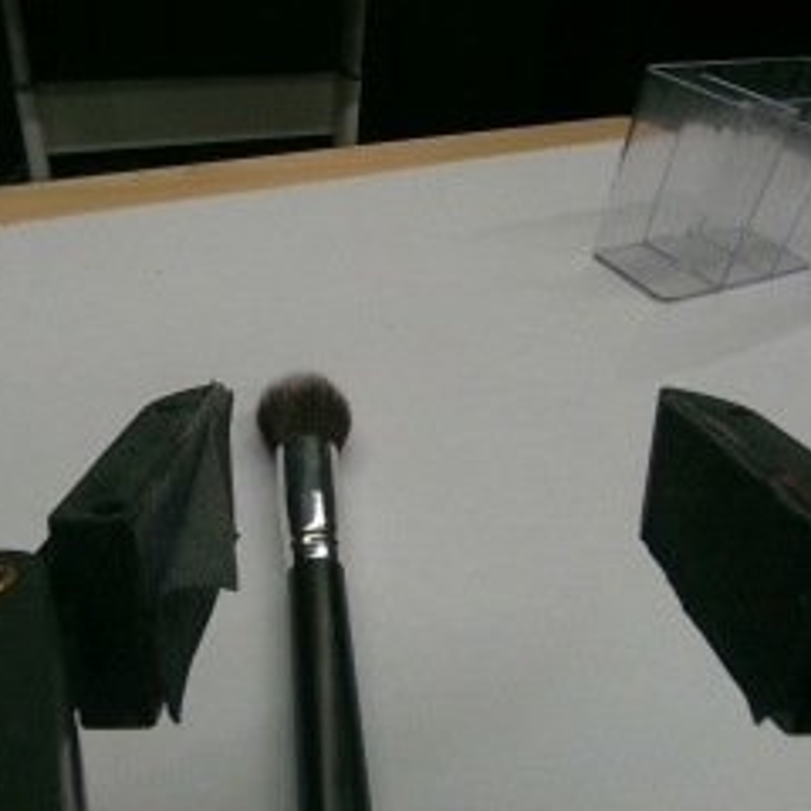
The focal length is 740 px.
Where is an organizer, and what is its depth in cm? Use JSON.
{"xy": [741, 167], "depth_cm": 34.0}
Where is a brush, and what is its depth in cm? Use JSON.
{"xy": [315, 542], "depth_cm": 21.4}
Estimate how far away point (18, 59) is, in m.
1.420
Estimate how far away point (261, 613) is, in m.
0.211
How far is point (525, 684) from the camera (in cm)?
20.1
